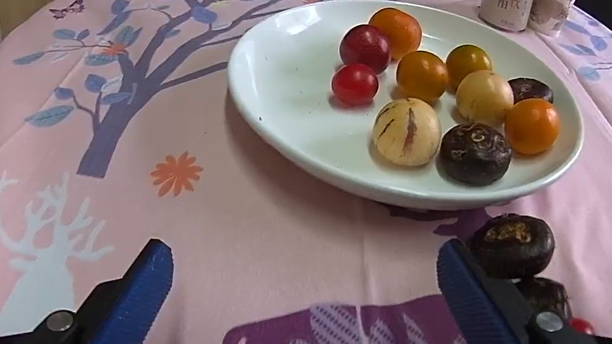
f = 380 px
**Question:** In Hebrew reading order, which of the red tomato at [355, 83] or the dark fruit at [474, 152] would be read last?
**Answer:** the red tomato

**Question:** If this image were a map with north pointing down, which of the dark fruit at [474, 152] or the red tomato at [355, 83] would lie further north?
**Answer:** the dark fruit

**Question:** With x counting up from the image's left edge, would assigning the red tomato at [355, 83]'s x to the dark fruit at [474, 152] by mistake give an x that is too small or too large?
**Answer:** too small

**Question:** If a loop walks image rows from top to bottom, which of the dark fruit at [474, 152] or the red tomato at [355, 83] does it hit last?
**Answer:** the dark fruit

